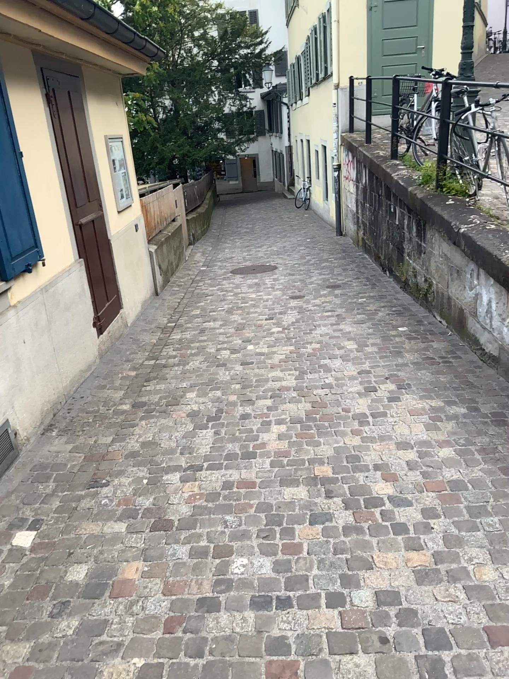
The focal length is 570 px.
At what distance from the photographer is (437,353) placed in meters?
4.28

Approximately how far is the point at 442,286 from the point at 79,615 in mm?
3680

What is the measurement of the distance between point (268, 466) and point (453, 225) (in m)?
2.55

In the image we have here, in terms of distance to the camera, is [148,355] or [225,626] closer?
[225,626]

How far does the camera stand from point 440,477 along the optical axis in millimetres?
2695

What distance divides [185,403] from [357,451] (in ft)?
4.33

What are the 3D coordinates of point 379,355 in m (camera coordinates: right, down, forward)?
(0.96, 0.18, 4.34)

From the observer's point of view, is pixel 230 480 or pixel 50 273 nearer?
pixel 230 480

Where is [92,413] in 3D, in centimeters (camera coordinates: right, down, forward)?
(-108, 55, 379)

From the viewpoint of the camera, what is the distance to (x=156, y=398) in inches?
157

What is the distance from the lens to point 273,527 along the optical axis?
7.99 ft

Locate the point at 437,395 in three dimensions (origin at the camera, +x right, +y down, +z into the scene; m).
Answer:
(1.17, 0.40, 3.59)

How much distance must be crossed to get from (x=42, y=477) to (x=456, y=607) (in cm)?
212

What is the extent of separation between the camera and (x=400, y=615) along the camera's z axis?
75.4 inches

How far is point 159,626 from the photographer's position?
1.95 metres

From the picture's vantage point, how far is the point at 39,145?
13.1ft

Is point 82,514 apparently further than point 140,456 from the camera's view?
No

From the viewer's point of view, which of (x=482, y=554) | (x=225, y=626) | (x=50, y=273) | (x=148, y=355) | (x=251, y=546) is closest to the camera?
(x=225, y=626)

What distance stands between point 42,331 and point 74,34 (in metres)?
2.22

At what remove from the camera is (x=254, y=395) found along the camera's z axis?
386cm

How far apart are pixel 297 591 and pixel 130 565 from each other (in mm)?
690

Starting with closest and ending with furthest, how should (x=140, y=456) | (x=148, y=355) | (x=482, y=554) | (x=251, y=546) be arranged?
1. (x=482, y=554)
2. (x=251, y=546)
3. (x=140, y=456)
4. (x=148, y=355)

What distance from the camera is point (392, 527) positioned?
7.76 feet
